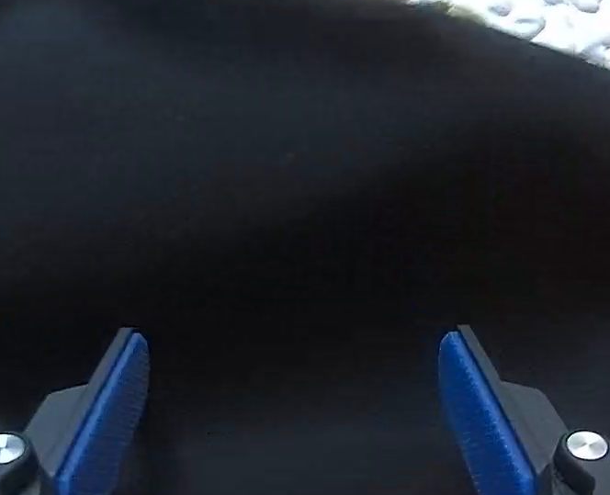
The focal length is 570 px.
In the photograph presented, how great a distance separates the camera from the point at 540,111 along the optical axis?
0.15 m

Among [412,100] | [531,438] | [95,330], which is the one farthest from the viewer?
[412,100]

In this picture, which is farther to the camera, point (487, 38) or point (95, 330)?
point (487, 38)

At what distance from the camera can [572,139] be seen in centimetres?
15.5

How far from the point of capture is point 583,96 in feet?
0.52

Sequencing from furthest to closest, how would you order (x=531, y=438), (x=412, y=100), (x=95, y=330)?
(x=412, y=100), (x=95, y=330), (x=531, y=438)

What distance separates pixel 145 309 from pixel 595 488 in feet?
0.33

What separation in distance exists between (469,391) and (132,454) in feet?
0.25

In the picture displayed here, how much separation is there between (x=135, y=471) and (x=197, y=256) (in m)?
0.05

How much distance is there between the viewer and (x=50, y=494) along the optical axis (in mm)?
68

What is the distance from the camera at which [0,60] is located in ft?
0.43

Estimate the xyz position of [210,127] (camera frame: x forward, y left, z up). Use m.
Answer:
(0.137, 0.023, 0.030)

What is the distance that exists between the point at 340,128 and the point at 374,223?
1.02 inches

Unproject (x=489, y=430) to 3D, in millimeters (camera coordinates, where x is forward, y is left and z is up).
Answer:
(88, -31, -31)

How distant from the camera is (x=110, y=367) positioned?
0.10 metres

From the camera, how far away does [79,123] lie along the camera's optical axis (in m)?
0.13

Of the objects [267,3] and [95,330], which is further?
[267,3]

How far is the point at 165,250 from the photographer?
0.422ft

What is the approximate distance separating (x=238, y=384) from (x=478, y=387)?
5.9 cm

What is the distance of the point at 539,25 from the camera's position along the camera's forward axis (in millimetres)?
210

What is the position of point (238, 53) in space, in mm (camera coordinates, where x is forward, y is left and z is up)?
(146, 18, 52)

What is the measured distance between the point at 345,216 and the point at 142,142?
53mm

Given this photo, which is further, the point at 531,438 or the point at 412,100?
the point at 412,100
